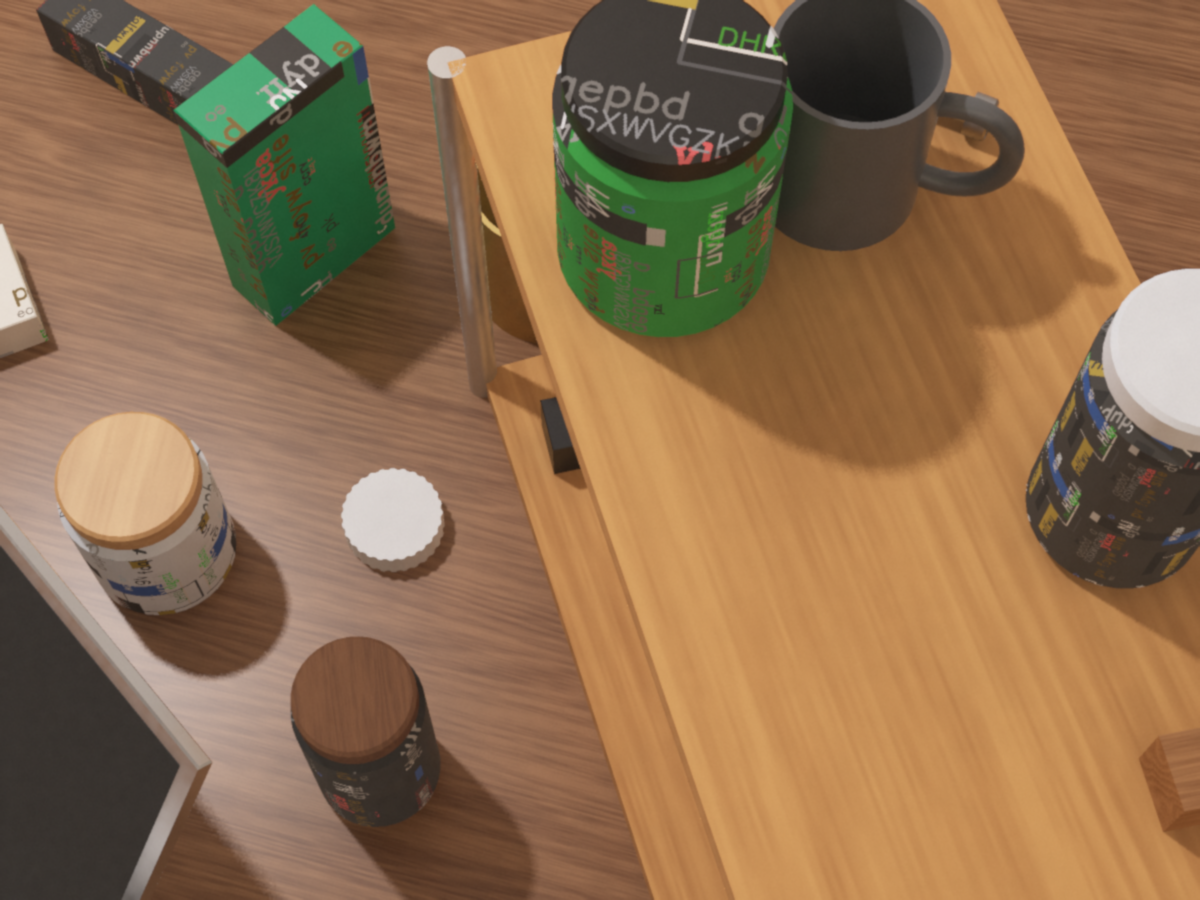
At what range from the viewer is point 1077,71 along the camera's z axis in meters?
1.201

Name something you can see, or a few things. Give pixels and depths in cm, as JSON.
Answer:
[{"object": "cap", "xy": [393, 520], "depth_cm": 104.7}, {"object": "mug", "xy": [873, 82], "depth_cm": 79.0}]

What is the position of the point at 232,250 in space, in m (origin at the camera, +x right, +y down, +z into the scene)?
(-0.208, -0.113, 1.074)

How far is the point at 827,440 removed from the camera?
0.751 m

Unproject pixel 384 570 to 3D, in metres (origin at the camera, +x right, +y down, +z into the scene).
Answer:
(-0.119, 0.067, 1.051)

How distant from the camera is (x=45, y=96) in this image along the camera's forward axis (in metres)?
1.191

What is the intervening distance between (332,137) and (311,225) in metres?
0.064

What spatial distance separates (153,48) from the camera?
1156 millimetres

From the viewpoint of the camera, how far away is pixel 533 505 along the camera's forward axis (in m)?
1.051

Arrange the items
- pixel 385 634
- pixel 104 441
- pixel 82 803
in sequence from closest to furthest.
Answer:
pixel 82 803
pixel 104 441
pixel 385 634

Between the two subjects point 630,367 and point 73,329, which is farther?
point 73,329

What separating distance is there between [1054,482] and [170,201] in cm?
65.3

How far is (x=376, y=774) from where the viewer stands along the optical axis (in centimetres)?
90.2

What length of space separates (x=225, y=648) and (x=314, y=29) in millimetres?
334

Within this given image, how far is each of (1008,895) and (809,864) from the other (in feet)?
0.232

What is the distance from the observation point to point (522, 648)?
1.033 m

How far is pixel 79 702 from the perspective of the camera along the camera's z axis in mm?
844

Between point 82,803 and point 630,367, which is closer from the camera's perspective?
point 630,367
